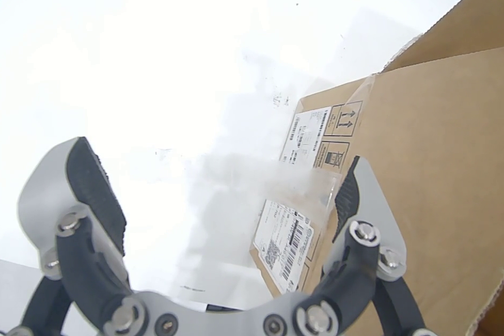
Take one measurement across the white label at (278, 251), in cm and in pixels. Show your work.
True size ≈ 7.8 cm
Edge pixels: (271, 276), (291, 209)
Apparent size = √((291 − 271)² + (276 − 209)²) = 70 px
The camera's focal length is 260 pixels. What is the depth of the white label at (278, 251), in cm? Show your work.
Distance from the camera = focal length × true size / apparent size = 260 × 7.8 / 70 = 29.0 cm
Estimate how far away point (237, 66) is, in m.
0.352
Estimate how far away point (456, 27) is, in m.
0.161
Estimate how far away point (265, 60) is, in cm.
35.7
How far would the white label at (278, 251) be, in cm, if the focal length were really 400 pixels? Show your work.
Distance from the camera = focal length × true size / apparent size = 400 × 7.8 / 70 = 44.6 cm
